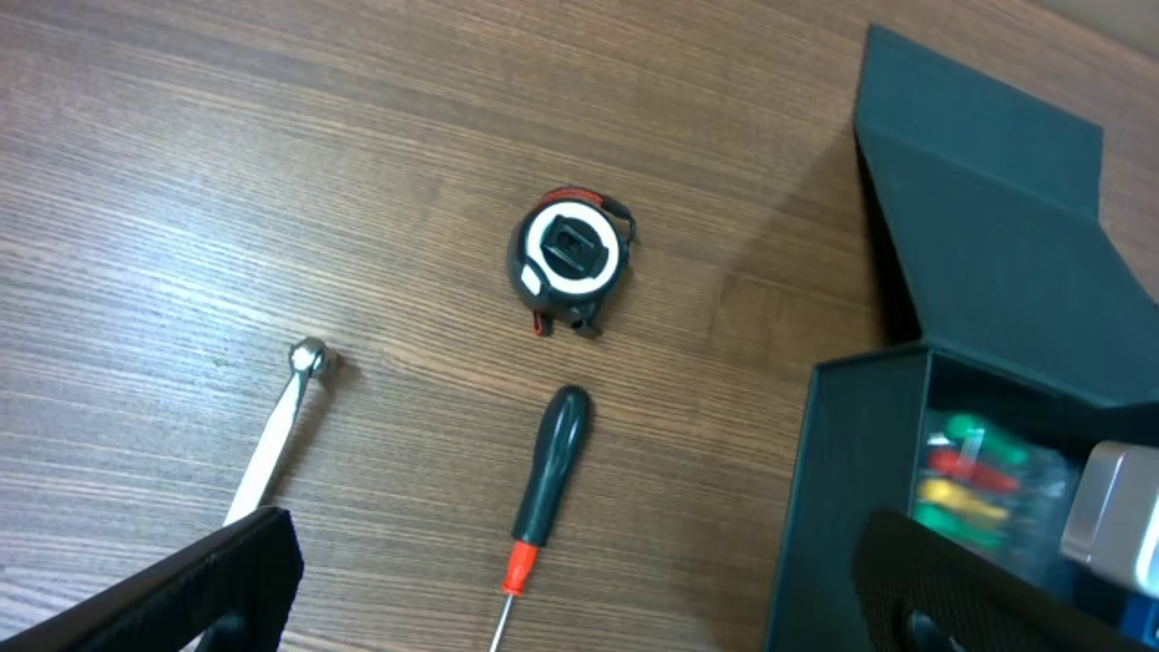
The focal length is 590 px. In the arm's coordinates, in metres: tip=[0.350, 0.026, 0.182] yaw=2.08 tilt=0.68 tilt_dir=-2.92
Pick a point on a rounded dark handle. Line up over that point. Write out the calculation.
Rounded dark handle: at (565, 424)
Where the gripper would land: (486, 473)
Error right in the image ≈ 0.035 m
Error up in the image ≈ 0.023 m
Image right, in the arm's axes = (cos(yaw), sin(yaw)) = (cos(2.08), sin(2.08)) = (-0.487, 0.873)
Image up, in the arm's axes = (-sin(yaw), cos(yaw)) = (-0.873, -0.487)
Move = error right × image right + error up × image up = 0.035 × (-0.487, 0.873) + 0.023 × (-0.873, -0.487) = (-0.037, 0.019) m
Goal = tip + move = (0.350, 0.026) + (-0.037, 0.019) = (0.313, 0.045) m
Length of the move = √((-0.037)² + 0.019²) = 0.042 m
Lined up before moving (within 0.02 m)? 0.042 ≥ 0.02, so no
